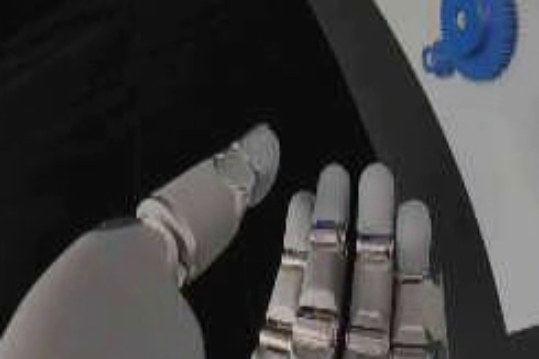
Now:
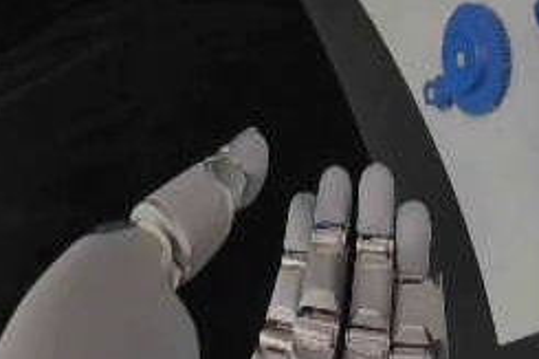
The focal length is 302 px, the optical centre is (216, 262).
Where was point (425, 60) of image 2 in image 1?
[423, 24]
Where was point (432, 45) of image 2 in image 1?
[430, 7]
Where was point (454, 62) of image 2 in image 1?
[454, 24]
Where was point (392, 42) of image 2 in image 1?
[387, 9]
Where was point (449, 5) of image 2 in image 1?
out of view
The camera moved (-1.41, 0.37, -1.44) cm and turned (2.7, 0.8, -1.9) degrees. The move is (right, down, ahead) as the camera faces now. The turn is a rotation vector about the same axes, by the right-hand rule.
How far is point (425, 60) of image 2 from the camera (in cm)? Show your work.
Same point in image 1: (423, 24)
Lens distortion: too large to triangulate
Estimated depth: about 18.0 cm
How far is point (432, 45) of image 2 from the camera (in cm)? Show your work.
Same point in image 1: (430, 7)
Lens distortion: too large to triangulate
Estimated depth: about 16.7 cm
